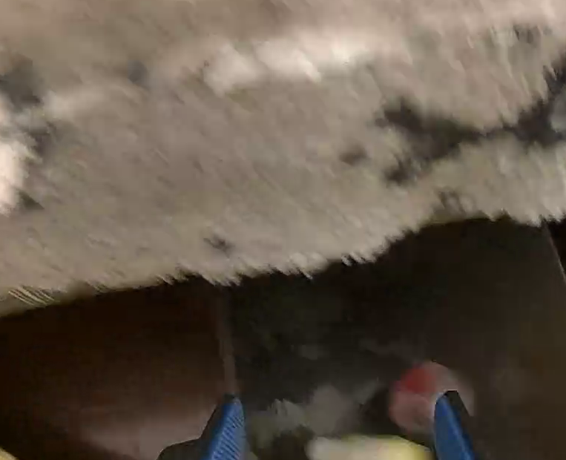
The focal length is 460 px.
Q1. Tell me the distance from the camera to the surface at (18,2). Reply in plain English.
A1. 67 mm from the camera.

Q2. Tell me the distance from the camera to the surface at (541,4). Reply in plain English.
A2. 92 mm from the camera.

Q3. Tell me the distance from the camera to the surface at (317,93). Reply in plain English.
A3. 108 mm from the camera.

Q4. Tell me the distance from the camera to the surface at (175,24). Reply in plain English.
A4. 84 mm from the camera.

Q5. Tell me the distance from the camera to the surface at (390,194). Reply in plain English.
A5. 153 mm from the camera.

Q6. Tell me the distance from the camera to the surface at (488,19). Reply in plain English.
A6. 96 mm from the camera.

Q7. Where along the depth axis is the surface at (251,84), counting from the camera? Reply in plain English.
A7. Roughly 102 mm.

